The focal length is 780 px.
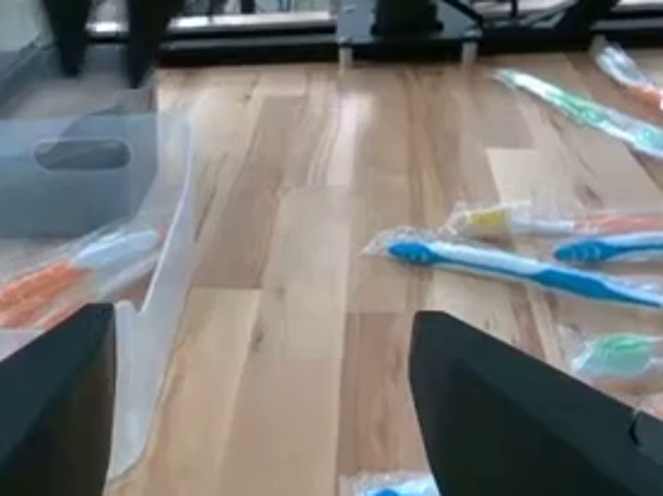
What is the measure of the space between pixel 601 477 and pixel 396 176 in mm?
458

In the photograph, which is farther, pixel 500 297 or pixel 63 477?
pixel 500 297

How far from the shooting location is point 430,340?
0.341ft

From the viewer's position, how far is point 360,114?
62.0 centimetres

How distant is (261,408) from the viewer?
334mm

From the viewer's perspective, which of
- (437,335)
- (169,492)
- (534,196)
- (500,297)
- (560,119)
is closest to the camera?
(437,335)

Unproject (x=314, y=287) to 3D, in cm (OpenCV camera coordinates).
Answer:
(-1.0, 2.1, 41.2)

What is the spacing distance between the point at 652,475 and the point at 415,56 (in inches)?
26.75

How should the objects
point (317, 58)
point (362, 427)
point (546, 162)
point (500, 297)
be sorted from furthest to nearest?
point (317, 58) → point (546, 162) → point (500, 297) → point (362, 427)

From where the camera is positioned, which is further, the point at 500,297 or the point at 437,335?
the point at 500,297

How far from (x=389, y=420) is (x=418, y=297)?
0.09m

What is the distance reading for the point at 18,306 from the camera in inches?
13.72

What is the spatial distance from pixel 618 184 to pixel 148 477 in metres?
0.34

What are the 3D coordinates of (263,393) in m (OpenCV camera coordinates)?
(-0.030, 0.063, 0.342)

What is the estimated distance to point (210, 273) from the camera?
1.398 feet

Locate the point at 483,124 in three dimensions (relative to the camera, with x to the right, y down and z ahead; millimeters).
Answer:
(108, -91, 594)

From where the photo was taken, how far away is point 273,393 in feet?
1.12

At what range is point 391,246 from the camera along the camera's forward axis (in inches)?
17.17

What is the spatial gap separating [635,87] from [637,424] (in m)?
0.61

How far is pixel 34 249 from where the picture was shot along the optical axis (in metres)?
0.45

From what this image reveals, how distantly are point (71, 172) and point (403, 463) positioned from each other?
0.841 ft

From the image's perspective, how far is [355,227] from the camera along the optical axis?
0.47m

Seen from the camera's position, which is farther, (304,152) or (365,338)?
(304,152)
